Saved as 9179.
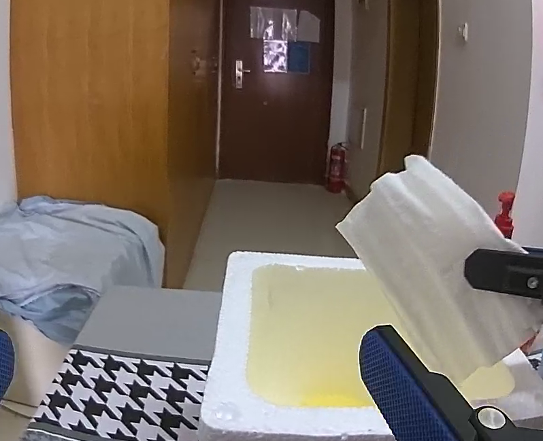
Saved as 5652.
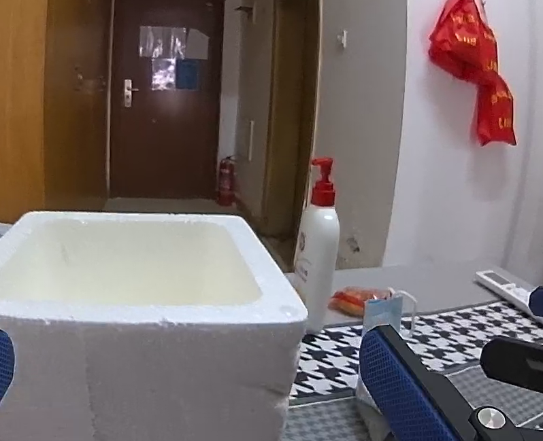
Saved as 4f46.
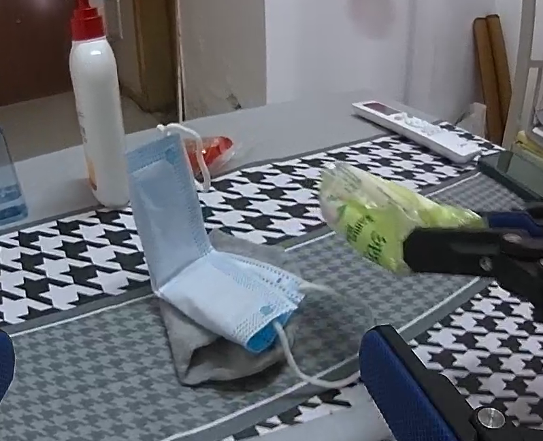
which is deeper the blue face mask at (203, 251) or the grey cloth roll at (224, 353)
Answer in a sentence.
Measured from the camera, the farther of the blue face mask at (203, 251) and the grey cloth roll at (224, 353) is the blue face mask.
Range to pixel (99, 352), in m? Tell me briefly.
The z-distance from the camera to pixel (99, 352) is 0.2 m.
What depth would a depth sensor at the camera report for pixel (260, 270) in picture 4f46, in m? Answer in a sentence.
The camera is separated from pixel (260, 270) in picture 4f46 by 0.2 m.
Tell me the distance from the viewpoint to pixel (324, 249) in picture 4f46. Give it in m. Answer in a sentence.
The z-distance from the camera to pixel (324, 249) in picture 4f46 is 0.3 m.
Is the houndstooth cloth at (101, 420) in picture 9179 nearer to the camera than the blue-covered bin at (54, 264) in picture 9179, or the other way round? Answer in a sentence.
Of the blue-covered bin at (54, 264) in picture 9179 and the houndstooth cloth at (101, 420) in picture 9179, nearest the camera position is the houndstooth cloth.
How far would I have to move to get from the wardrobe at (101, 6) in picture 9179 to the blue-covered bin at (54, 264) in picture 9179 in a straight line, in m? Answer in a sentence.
The actual distance between the wardrobe at (101, 6) in picture 9179 and the blue-covered bin at (54, 264) in picture 9179 is close to 0.9 m.
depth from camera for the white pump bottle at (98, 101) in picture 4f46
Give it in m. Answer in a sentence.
As far as I can tell, the white pump bottle at (98, 101) in picture 4f46 is 0.3 m from the camera.
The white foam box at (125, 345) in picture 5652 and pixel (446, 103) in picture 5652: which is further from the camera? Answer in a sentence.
Looking at the white foam box at (125, 345) in picture 5652 and pixel (446, 103) in picture 5652, the one further back is pixel (446, 103) in picture 5652.
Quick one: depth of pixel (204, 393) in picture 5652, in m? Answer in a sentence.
The camera sees pixel (204, 393) in picture 5652 at a depth of 0.2 m.
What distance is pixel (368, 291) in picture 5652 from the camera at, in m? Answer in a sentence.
From the lens, pixel (368, 291) in picture 5652 is about 0.6 m away.
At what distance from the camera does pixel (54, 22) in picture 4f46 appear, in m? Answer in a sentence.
Pixel (54, 22) in picture 4f46 appears at a camera distance of 3.0 m.
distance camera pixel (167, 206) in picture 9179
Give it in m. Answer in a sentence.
Looking through the camera, pixel (167, 206) in picture 9179 is about 1.4 m away.
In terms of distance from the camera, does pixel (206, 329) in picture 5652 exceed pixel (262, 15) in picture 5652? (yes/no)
No.
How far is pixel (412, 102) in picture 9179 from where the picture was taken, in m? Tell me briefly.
The depth of pixel (412, 102) in picture 9179 is 2.7 m.
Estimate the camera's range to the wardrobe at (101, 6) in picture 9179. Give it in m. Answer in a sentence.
The distance between the camera and the wardrobe at (101, 6) in picture 9179 comes out to 1.2 m.
